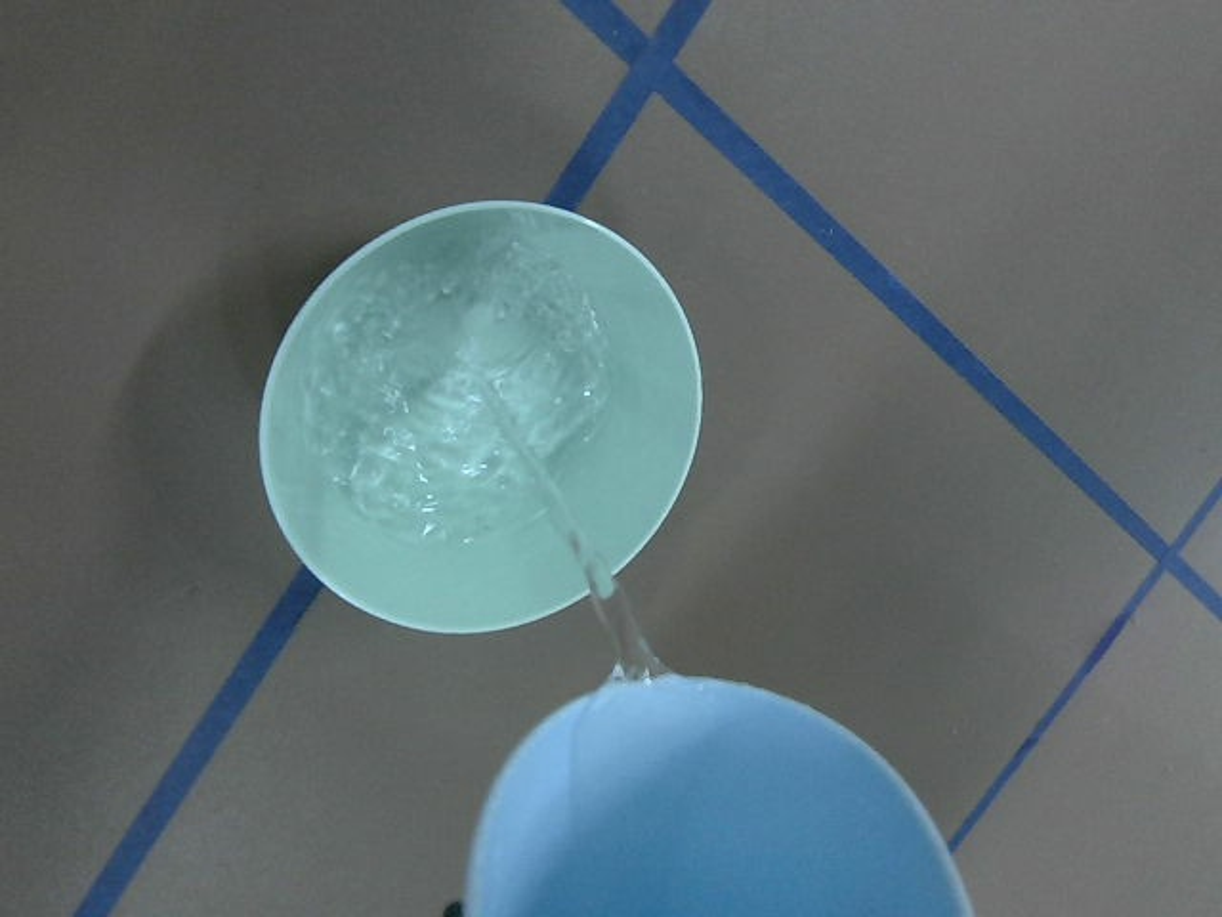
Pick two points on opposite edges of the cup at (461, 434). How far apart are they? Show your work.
Actual size ~ 11.9 cm
Endpoints: (319, 577), (641, 256)
Apparent size = sqrt((641 - 319)**2 + (577 - 256)**2) = 455 px
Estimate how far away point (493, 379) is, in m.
0.270
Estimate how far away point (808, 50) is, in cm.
27.8
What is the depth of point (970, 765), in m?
0.452
